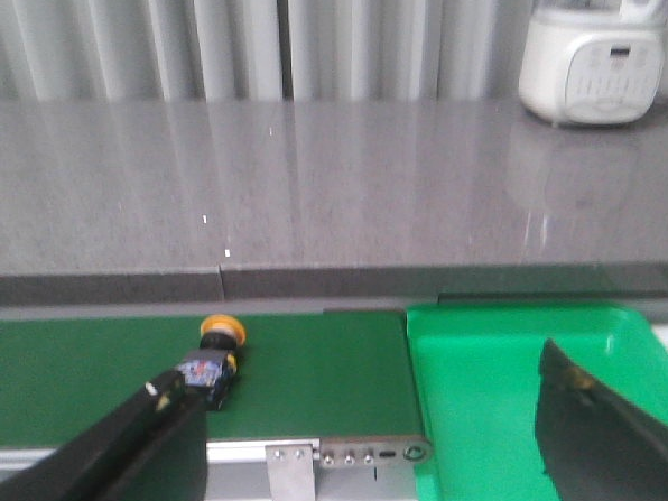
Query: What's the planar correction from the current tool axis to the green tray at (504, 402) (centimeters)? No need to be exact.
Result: 14 centimeters to the right, 25 centimeters down.
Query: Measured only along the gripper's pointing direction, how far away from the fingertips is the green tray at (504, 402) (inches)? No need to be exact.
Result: About 14 inches.
